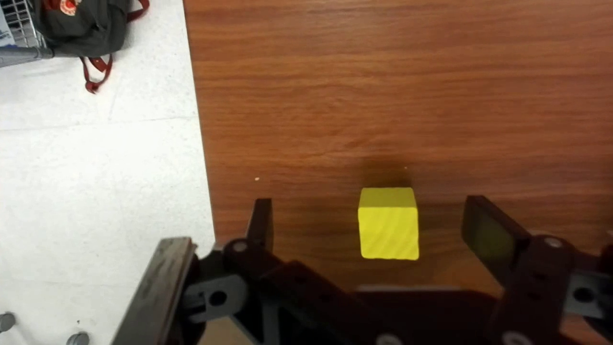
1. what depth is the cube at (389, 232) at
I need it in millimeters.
Roughly 180 mm.
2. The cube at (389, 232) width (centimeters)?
Around 3.0 cm, I'd say.
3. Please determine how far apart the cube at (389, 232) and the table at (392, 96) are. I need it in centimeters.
They're about 7.6 cm apart.
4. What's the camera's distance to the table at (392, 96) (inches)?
Its depth is about 7.8 in.
